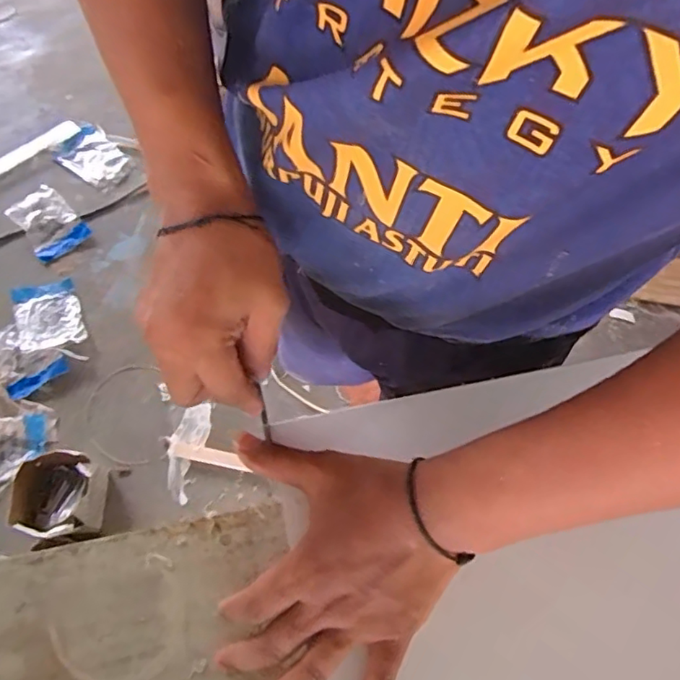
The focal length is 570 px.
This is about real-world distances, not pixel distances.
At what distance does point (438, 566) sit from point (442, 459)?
0.062m

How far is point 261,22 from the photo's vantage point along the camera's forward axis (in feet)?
0.946

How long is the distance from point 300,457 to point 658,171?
231mm

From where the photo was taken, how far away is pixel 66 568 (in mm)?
355

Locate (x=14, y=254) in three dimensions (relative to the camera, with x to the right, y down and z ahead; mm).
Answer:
(-777, -204, 1351)

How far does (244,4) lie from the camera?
1.031 feet

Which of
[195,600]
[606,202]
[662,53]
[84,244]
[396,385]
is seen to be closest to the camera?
[662,53]

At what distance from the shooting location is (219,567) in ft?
1.168

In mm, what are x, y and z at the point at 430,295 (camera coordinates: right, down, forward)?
(51, -25, 319)

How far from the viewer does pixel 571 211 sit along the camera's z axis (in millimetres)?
225

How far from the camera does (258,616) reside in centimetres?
30.3

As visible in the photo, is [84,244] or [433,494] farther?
[84,244]

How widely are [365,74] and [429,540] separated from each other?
0.220 meters

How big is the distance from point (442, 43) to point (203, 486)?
44.19 inches

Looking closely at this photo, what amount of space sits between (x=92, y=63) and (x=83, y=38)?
10.8 cm

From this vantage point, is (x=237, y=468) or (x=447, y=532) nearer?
(x=447, y=532)

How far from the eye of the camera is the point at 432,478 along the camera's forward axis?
0.293m

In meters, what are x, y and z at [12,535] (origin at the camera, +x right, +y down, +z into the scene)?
(-0.668, 0.399, 1.154)

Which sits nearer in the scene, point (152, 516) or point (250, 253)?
point (250, 253)

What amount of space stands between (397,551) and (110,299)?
1.180 m

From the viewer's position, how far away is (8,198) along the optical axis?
140.6 cm

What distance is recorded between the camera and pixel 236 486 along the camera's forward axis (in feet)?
3.859

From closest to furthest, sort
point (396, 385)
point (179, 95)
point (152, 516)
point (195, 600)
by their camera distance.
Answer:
point (179, 95)
point (195, 600)
point (396, 385)
point (152, 516)
